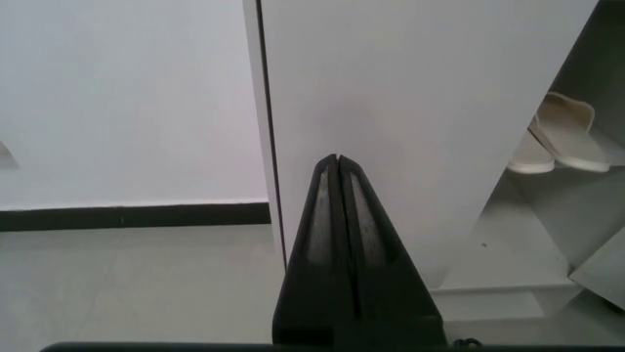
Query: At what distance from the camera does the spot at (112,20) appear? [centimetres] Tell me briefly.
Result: In this image, the depth of the spot at (112,20) is roughly 45.9 centimetres.
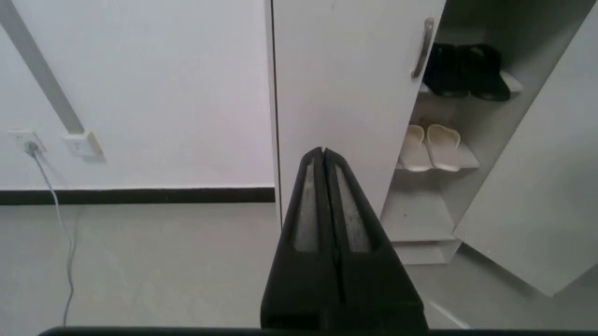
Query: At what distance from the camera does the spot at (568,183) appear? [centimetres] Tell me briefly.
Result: In this image, the depth of the spot at (568,183) is roughly 56.7 centimetres.
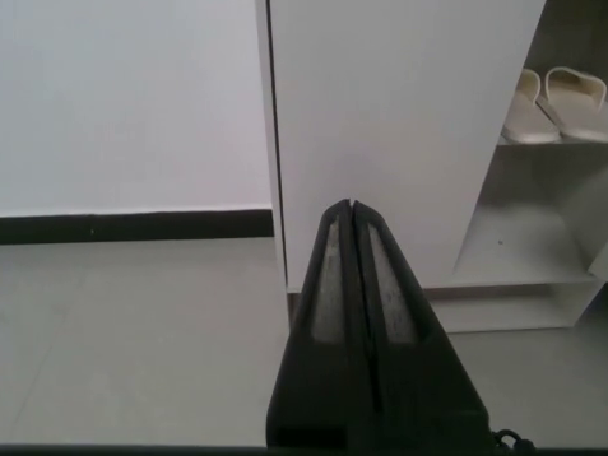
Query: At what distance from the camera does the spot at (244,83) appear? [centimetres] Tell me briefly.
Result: In this image, the depth of the spot at (244,83) is roughly 66.1 centimetres.
